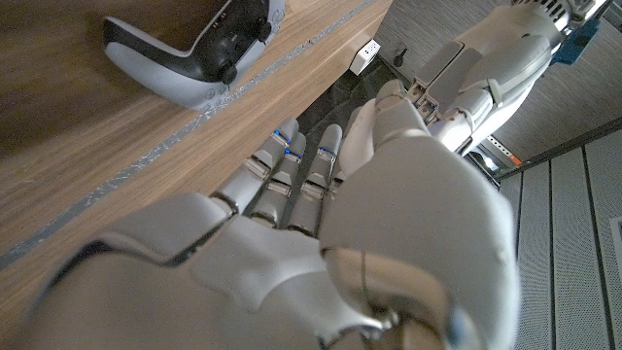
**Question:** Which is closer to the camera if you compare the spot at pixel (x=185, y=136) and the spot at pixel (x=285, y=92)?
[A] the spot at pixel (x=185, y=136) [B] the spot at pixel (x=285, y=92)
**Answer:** A

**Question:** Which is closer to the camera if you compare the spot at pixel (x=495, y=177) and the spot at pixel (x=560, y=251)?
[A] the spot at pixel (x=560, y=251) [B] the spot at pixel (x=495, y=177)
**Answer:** A

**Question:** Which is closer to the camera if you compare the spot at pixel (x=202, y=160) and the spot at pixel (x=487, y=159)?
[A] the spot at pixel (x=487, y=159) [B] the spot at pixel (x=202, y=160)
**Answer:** B

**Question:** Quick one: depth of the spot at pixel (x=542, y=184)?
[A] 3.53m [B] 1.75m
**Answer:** B

